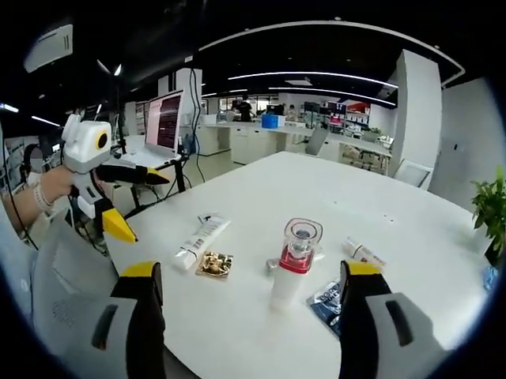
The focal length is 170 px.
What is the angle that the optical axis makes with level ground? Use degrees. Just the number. 26
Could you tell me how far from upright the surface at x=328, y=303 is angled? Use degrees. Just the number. 87
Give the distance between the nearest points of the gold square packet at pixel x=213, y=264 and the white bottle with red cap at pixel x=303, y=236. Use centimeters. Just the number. 9.7
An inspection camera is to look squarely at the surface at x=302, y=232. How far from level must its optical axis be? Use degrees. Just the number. 77
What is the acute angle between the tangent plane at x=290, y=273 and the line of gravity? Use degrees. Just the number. 4
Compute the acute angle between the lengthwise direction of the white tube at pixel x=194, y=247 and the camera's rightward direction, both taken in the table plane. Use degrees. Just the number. 71
